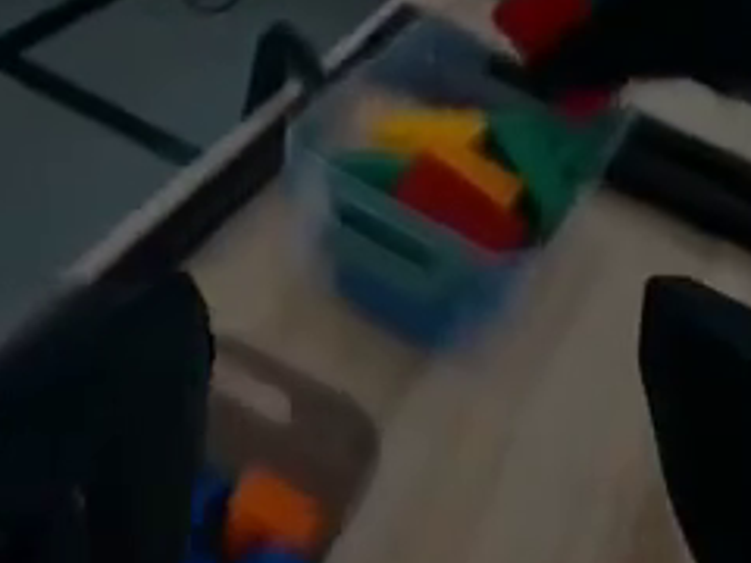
Input: If the yellow brick at <483, 173> were packed so it is in the same image column as the small wooden block at <273, 520>, would that mean pushing it left?
Output: yes
Input: If this picture were rotated 180 degrees, would the yellow brick at <483, 173> end up to the right or left of the small wooden block at <273, 520>?
Output: left
